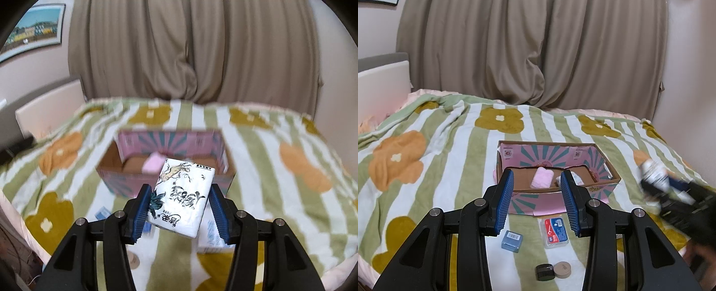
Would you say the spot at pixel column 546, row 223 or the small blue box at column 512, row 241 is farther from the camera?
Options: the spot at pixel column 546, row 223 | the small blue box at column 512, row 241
the spot at pixel column 546, row 223
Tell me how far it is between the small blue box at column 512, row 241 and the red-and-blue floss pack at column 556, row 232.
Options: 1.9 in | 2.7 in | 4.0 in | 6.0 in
4.0 in
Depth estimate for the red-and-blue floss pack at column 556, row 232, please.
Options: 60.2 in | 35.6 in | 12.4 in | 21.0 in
12.4 in
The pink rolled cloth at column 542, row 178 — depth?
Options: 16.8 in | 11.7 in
16.8 in
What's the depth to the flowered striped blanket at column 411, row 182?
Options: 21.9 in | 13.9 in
13.9 in
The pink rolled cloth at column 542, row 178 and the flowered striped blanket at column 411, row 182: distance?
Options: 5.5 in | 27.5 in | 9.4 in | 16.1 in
16.1 in
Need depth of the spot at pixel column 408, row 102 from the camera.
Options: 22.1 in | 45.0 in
22.1 in
